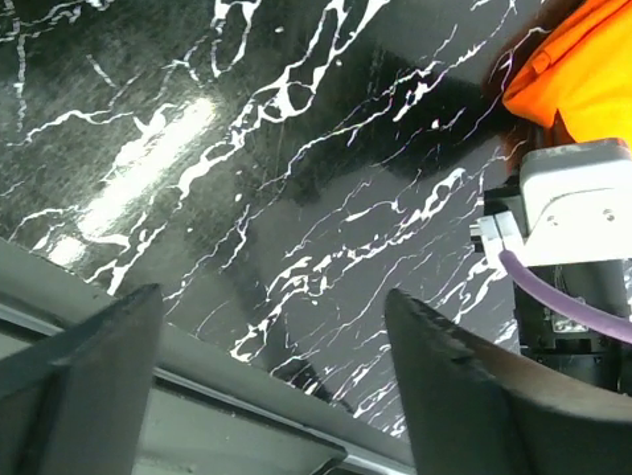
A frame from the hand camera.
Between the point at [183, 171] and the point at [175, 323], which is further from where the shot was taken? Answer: The point at [175, 323].
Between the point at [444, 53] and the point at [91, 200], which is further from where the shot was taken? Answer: The point at [444, 53].
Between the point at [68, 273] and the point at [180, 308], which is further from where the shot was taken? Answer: The point at [180, 308].
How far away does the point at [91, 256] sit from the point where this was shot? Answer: 239 mm.
